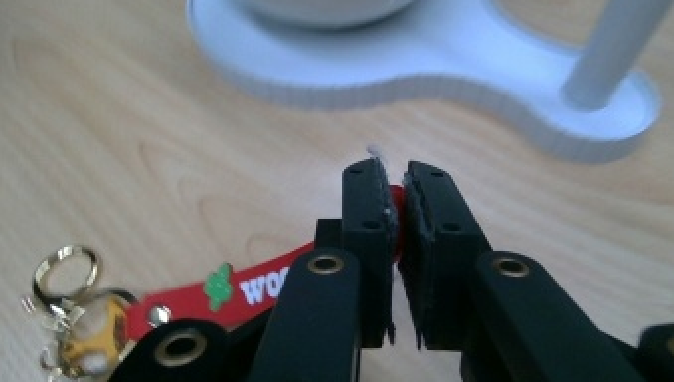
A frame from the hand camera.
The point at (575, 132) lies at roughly 0.173m from the camera.
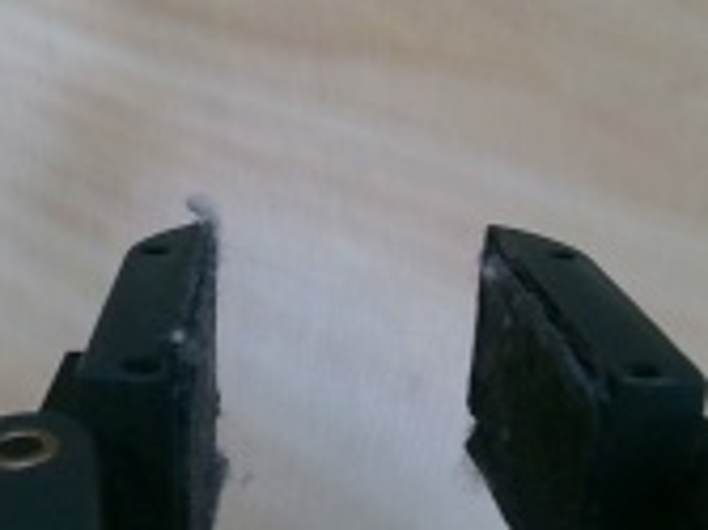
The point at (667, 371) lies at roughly 0.076m from the camera.
